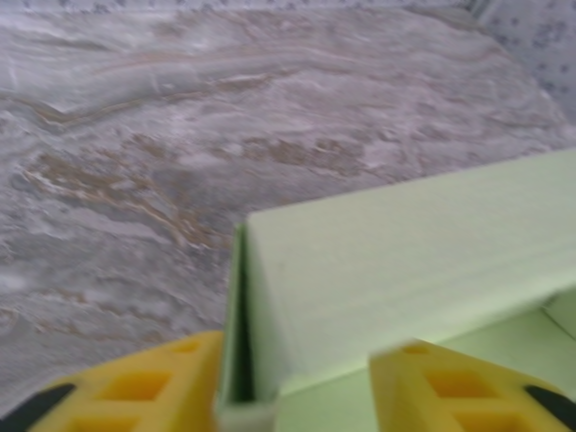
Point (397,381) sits 7.0 centimeters from the camera.
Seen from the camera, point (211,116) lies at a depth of 32.5 centimeters.
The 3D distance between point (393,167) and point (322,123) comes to 8.3 centimeters.
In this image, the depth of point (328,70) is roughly 40.6 centimeters.
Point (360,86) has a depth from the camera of 40.5 centimeters.
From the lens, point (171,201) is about 27.2 centimeters away.
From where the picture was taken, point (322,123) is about 35.9 centimeters away.
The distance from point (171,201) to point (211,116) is 9.7 centimeters.
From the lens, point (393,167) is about 35.4 centimeters away.
